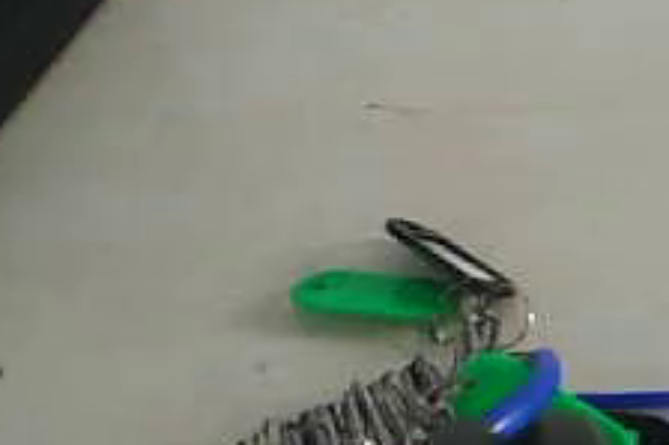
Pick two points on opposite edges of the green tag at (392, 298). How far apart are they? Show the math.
True size ≈ 4.7 cm
Edges: (293, 290), (454, 304)
Size in the image = √((454 - 293)² + (304 - 290)²) = 162 px
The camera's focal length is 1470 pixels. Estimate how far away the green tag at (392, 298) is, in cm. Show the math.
Depth = focal length × true size / size in the image = 1470 × 4.7 / 162 = 42.6 cm
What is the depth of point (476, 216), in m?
0.440
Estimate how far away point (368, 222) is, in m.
0.445
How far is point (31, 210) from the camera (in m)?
0.479
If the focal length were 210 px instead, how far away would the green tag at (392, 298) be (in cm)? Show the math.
Depth = focal length × true size / size in the image = 210 × 4.7 / 162 = 6.1 cm
